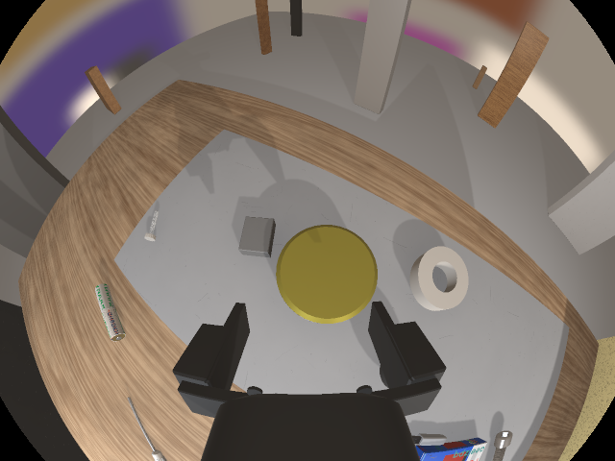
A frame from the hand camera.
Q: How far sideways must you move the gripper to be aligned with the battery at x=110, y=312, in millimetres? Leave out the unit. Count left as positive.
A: 227
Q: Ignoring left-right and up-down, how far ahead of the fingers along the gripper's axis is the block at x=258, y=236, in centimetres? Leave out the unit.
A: 9.1
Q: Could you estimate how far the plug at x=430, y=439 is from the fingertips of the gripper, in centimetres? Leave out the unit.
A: 19.7
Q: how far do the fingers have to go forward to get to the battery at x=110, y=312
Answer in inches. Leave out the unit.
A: 1.2
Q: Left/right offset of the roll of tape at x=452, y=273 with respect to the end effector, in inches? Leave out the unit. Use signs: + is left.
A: -5.9
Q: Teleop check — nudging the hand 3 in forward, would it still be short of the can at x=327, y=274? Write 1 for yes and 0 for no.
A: 0
